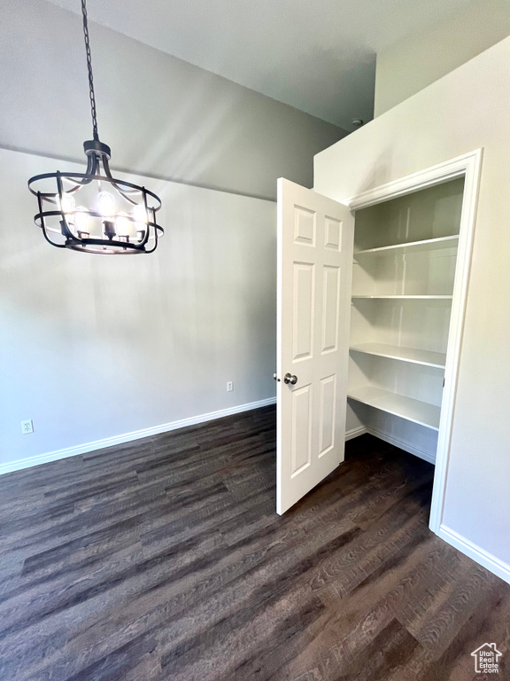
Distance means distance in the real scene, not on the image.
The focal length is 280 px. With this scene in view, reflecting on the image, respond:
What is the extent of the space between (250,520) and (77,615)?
1.01 metres

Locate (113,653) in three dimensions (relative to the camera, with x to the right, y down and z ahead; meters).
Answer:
(-0.62, 1.37, 1.22)

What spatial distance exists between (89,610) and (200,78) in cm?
409

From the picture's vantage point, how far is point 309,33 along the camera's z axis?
2.29m

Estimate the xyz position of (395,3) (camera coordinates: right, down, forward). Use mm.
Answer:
(994, -2386, 1967)

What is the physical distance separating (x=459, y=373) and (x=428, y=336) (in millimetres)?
866

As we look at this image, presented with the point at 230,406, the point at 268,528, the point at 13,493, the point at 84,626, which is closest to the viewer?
the point at 84,626

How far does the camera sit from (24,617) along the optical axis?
1.36m

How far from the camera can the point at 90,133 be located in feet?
7.89

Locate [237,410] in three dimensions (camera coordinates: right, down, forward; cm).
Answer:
(-22, 90, 361)

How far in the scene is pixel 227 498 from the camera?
83.6 inches

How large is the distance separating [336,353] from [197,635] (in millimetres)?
1815

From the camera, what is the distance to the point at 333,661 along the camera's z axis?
1184 mm

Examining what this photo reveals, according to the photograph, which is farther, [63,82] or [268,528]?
[63,82]

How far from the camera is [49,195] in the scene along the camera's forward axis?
1.18 meters

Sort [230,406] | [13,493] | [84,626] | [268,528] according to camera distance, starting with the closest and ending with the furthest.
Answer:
[84,626] → [268,528] → [13,493] → [230,406]

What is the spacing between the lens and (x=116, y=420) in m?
2.87

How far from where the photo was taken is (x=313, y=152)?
3.57 m

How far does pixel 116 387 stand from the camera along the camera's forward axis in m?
2.82

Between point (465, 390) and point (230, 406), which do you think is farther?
point (230, 406)

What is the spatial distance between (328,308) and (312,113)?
2852mm

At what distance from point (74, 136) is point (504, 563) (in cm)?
418

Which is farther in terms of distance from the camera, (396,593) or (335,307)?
(335,307)
